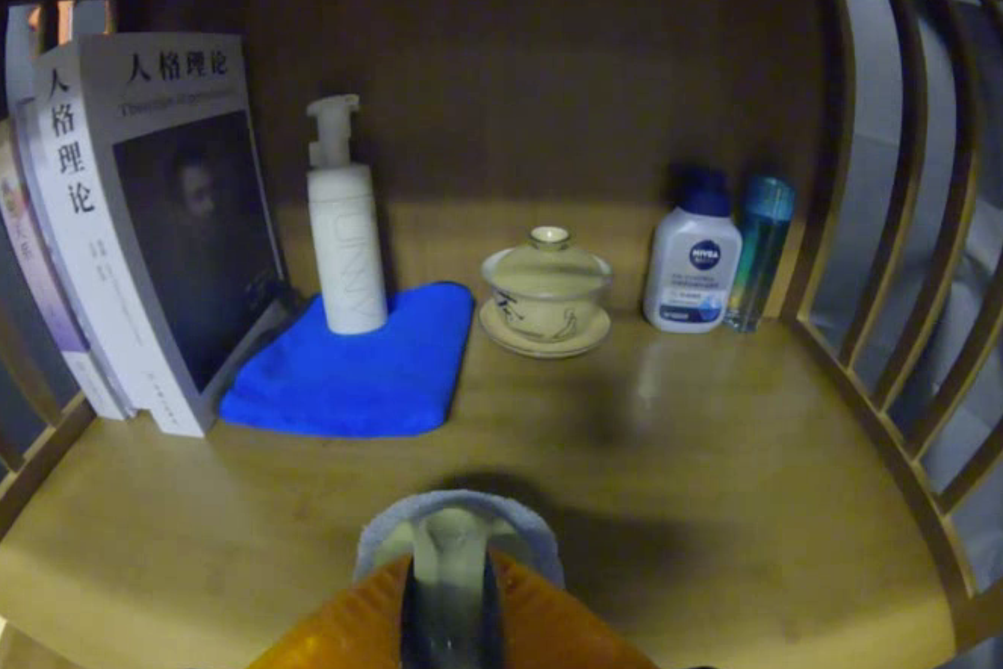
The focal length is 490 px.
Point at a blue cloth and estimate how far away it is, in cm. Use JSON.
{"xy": [332, 386], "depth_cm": 26.8}
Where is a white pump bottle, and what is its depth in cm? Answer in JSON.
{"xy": [339, 179], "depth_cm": 27.5}
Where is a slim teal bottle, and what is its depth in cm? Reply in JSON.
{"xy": [769, 194], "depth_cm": 26.3}
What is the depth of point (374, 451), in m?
0.251
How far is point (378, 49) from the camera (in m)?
0.248
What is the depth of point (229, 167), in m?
0.267
